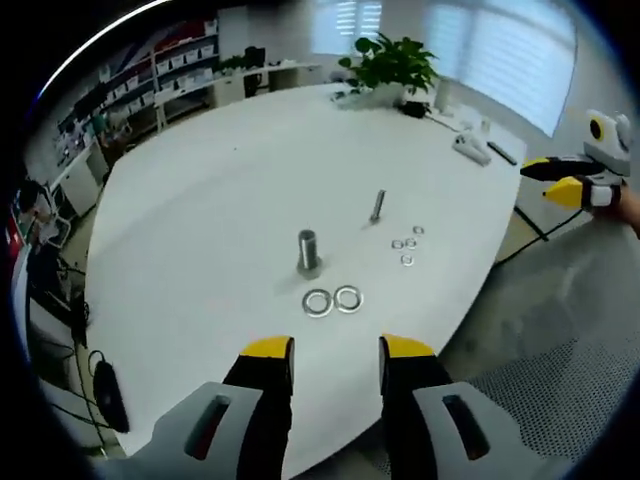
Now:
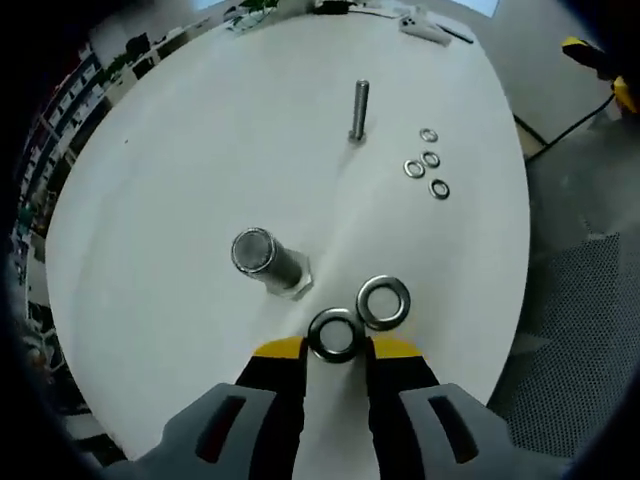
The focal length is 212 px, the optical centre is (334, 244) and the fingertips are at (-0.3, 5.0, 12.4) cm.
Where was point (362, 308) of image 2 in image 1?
[337, 296]
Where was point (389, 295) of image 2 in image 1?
[354, 297]
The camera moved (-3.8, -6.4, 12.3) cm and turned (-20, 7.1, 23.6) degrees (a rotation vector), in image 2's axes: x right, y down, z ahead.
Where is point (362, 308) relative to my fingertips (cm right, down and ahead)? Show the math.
In image 1: (337, 296)
Lens distortion: small
Without the rotation = (337, 296) rotated by (20, -7.1, -23.6) degrees = (317, 223)
Parallax in y = 223 − 308 = -85 px
Pixels from centre = 223 − 244 = -21 px
Depth = (focal length × move down − pixels from centre × move ahead) / parallax = (212 × (-6.4) − (-21) × 12.3) / (-85) = (-1356.8 − (-258.3)) / (-85) = -1098.5 / (-85) = 12.9 cm
Right of the camera ≈ 1.8 cm
Down from the camera ≈ 4.1 cm
Offset = (right, down, depth) − fingertips = (1.8, 4.1, 12.9) − (-0.3, 5.0, 12.4) = (2.1, -0.9, 0.5) cm
Would closing now pinch that exact spot? maybe
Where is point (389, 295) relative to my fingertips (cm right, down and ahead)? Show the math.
In image 1: (354, 297)
Lens distortion: small
Without the rotation = (354, 297) rotated by (20, -7.1, -23.6) degrees = (332, 217)
Parallax in y = 217 − 295 = -78 px
Pixels from centre = 217 − 244 = -27 px
Depth = (focal length × move down − pixels from centre × move ahead) / parallax = (212 × (-6.4) − (-27) × 12.3) / (-78) = (-1356.8 − (-332.1)) / (-78) = -1024.7 / (-78) = 13.1 cm
Right of the camera ≈ 3.6 cm
Down from the camera ≈ 3.3 cm
Offset = (right, down, depth) − fingertips = (3.6, 3.3, 13.1) − (-0.3, 5.0, 12.4) = (3.9, -1.7, 0.7) cm
Would closing now pinch that exact spot? maybe
